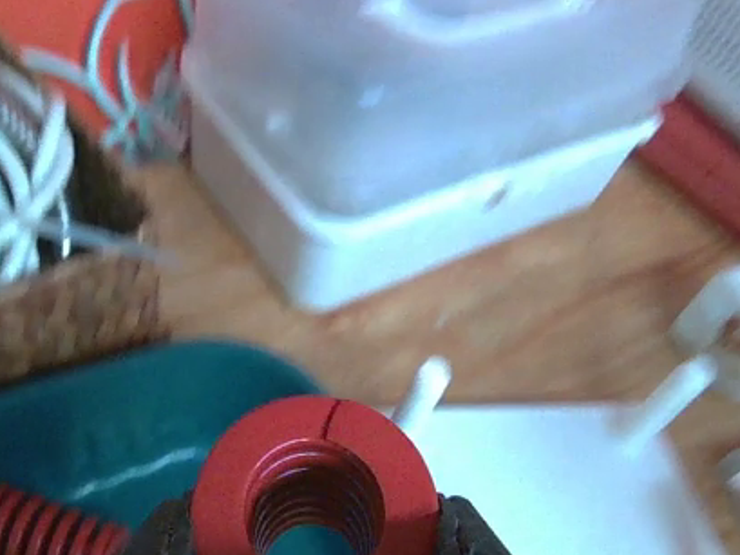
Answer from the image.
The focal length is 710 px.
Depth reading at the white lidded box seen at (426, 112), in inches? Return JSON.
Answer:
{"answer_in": 12.3}
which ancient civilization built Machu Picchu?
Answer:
The Inca
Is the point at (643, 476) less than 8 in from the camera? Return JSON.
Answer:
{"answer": false}
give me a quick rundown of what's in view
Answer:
A wooden surface holds a box with a translucent top, a teal container, a woven basket with pale cord-like strands and a flat white piece with upright pegs. A red ring-shaped part with a ridged hole is at the bottom edge, probably part of the gripper. Most of the scene is blurry.
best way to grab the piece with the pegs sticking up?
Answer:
Close the gripper gently around one upright peg and lift slowly so it doesn't tip.
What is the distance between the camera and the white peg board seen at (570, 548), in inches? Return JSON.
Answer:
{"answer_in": 12.0}
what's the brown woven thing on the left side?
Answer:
A basket
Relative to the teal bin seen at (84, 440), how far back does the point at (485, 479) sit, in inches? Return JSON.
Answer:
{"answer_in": 2.2}
